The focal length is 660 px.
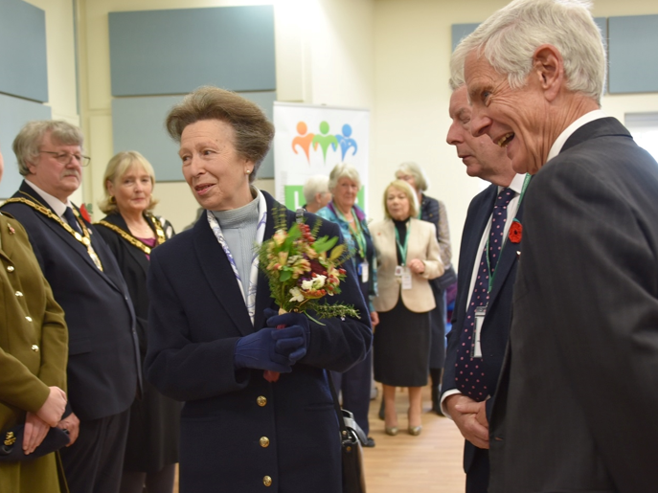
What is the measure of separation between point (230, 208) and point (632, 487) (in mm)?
1316

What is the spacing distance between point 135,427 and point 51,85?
3478mm

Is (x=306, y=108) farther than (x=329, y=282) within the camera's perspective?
Yes

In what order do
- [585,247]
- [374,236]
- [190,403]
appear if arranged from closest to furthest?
1. [585,247]
2. [190,403]
3. [374,236]

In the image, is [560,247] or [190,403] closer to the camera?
[560,247]

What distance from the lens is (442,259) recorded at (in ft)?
17.7

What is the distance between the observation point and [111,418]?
2537 mm

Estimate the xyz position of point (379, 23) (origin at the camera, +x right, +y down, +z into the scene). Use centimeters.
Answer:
(63, -281, 841)

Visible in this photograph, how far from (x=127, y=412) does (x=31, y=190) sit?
3.24ft

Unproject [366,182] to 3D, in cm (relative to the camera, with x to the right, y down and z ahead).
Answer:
(37, -65, 676)

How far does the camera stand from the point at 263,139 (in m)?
1.99

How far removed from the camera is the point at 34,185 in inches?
104

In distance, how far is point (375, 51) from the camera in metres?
8.45

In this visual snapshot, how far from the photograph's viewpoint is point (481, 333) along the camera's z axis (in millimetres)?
1605

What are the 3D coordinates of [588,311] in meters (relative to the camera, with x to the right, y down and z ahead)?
(0.35, 0.09, 0.92)

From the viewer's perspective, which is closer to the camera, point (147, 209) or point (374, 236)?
point (147, 209)

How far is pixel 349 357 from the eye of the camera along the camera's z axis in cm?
185

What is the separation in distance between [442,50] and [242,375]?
291 inches

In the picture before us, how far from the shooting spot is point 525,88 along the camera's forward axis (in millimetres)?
1157

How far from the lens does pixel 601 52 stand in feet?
3.82

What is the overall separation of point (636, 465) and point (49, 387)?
1786 mm

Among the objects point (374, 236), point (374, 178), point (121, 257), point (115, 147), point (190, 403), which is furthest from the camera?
point (374, 178)

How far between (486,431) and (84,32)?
579 cm
